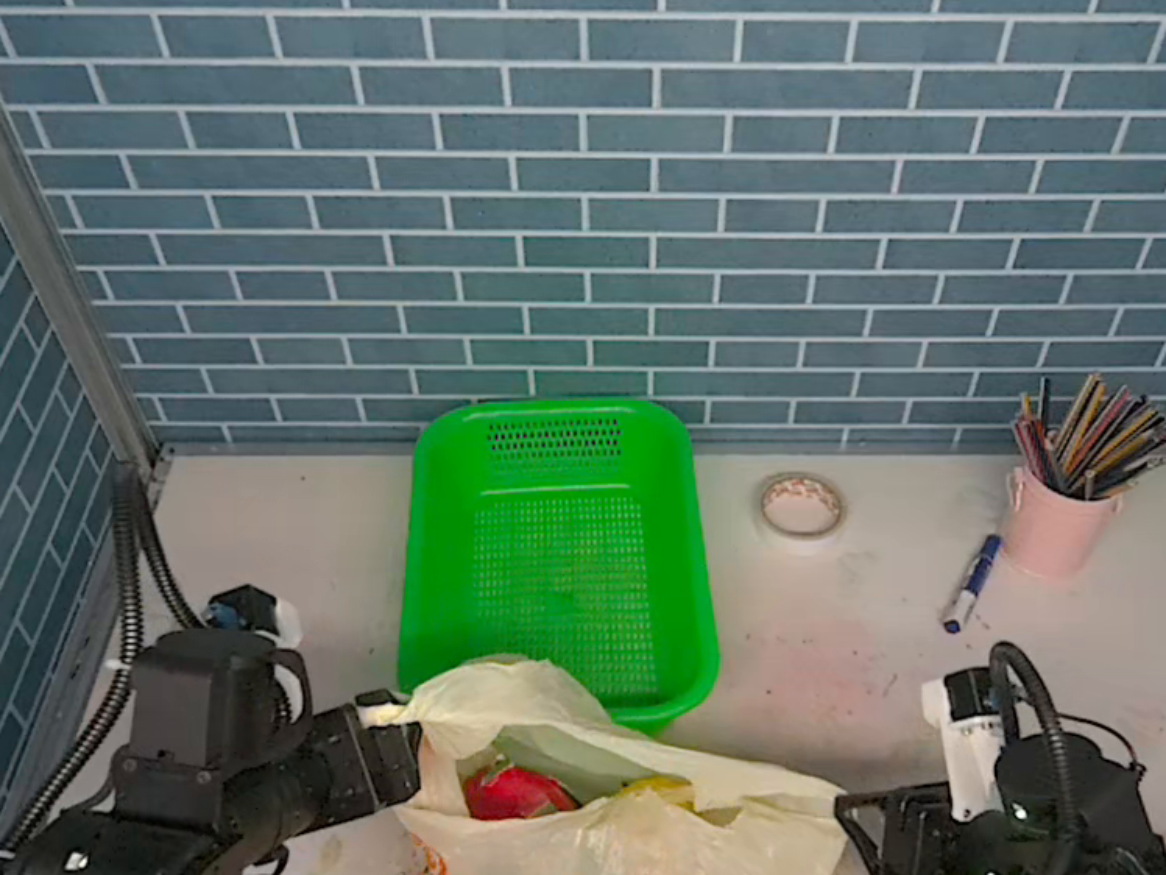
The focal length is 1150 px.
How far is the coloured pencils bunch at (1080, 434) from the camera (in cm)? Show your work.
Real size ≈ 11.9 cm
Edges: (1034, 480), (1127, 387)
Size in pixels = √((1127 − 1034)² + (480 − 387)²) = 132 px
Distance from the camera = focal length × real size / size in pixels = 1150 × 11.9 / 132 = 103.7 cm
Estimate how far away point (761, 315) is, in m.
1.133
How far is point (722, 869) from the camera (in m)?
0.755
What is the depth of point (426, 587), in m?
1.006
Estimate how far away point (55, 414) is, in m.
1.112
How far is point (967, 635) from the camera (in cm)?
108.8
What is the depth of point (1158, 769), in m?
1.010
